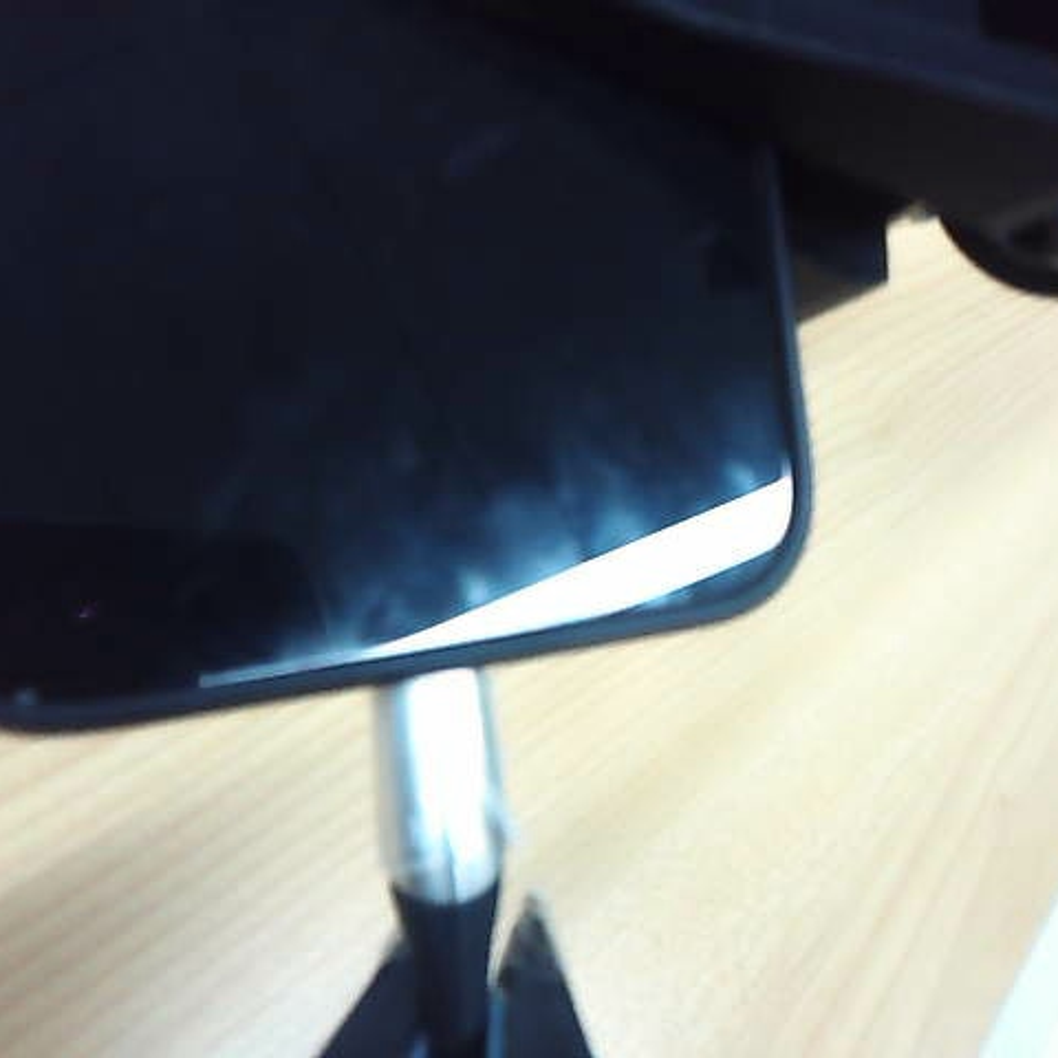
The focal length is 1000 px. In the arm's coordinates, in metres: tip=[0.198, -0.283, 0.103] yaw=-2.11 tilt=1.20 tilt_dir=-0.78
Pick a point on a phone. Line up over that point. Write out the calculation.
Phone: pixel (314, 347)
Where the gripper would land: (232, 1045)
Error right in the picture ~ -0.034 m (measured in the arm's xy plane; from this camera angle, the point appears right of the landing spot)
Error up in the picture ~ 0.032 m
Picture right, in the arm's axes = (cos(yaw), sin(yaw)) = (cos(-2.11), sin(-2.11)) = (-0.513, -0.858)
Picture up, in the arm's axes = (-sin(yaw), cos(yaw)) = (0.858, -0.513)
Move = error right * picture right + error up * picture up = -0.034 * (-0.513, -0.858) + 0.032 * (0.858, -0.513) = (0.045, 0.013) m
Goal = tip + move = (0.198, -0.283) + (0.045, 0.013) = (0.243, -0.270) m
Length of the move = sqrt(0.045**2 + 0.013**2) = 0.047 m
Lined up before the move (within 0.02 m)? 0.047 >= 0.02, so no
